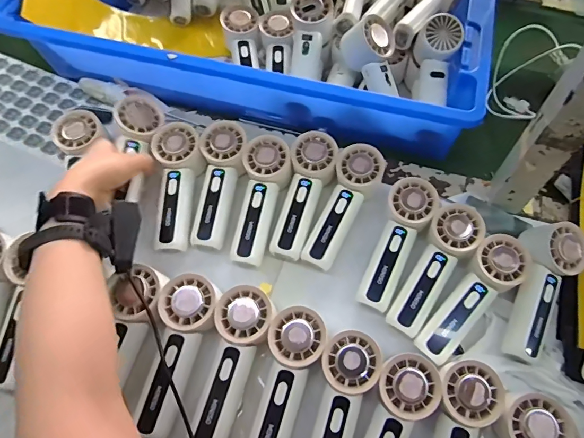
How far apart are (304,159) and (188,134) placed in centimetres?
14.9

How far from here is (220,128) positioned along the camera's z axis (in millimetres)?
515

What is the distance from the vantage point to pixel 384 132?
0.538 meters

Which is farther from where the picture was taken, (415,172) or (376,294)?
(415,172)

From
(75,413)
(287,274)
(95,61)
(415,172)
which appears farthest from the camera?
(95,61)

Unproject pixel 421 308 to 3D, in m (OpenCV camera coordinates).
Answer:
(0.143, 0.099, 0.433)

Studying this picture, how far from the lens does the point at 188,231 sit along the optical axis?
492 mm

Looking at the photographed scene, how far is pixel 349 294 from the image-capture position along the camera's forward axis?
1.545 feet

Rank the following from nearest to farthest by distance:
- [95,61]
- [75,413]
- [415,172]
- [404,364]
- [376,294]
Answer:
[75,413]
[404,364]
[376,294]
[415,172]
[95,61]

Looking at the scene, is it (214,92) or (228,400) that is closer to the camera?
(228,400)

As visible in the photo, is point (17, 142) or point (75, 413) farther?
point (17, 142)

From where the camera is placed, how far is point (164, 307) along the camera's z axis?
0.424m

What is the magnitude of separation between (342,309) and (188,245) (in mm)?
197

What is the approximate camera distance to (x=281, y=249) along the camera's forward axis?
0.466 m

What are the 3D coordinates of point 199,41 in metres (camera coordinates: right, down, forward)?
(-0.150, -0.291, 0.681)

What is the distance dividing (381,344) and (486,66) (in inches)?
14.14

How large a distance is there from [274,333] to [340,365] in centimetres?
7.3

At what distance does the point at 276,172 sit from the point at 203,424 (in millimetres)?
279

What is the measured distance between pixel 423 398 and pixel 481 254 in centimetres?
16.7

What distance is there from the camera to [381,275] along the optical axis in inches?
17.45

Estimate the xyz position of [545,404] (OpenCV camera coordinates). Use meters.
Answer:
(0.245, 0.180, 0.370)

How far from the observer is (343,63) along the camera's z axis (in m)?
0.559

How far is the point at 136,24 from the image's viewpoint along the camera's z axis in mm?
676
